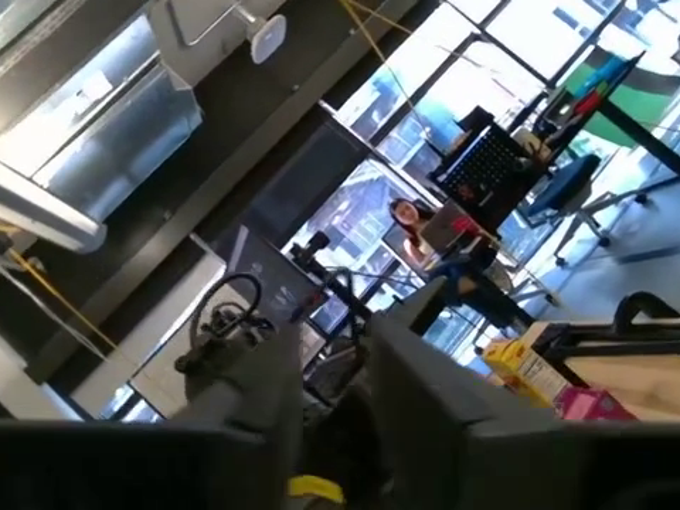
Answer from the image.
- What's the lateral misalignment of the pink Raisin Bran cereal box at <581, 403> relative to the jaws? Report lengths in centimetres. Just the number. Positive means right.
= +20.9
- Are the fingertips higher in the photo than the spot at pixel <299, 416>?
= yes
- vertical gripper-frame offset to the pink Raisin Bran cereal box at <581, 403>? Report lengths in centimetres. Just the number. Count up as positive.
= -17.0
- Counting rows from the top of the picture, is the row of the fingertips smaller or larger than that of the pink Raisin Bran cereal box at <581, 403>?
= smaller
